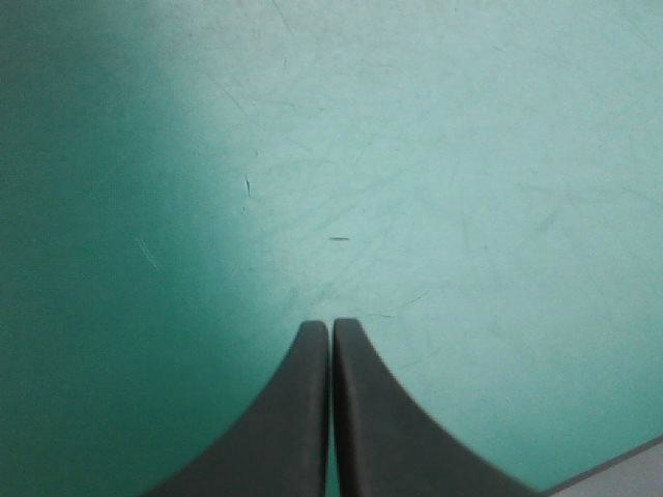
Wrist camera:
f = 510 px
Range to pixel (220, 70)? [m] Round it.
0.25
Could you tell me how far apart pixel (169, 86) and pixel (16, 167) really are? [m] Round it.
0.08
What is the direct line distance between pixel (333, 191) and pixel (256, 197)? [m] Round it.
0.04
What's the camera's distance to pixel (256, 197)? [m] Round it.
0.23
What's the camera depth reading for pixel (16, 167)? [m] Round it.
0.23
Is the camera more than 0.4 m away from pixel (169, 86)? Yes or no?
no
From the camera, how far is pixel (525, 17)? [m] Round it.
0.26
